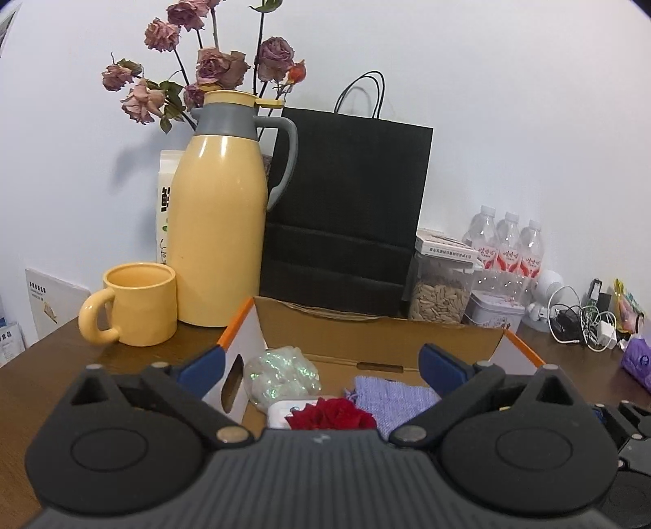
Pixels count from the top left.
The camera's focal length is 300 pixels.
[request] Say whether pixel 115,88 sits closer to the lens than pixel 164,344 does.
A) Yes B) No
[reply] B
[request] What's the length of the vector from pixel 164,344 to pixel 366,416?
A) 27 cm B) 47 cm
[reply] A
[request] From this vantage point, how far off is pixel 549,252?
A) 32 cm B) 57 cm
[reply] B
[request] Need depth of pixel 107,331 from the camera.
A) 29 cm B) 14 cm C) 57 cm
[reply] A
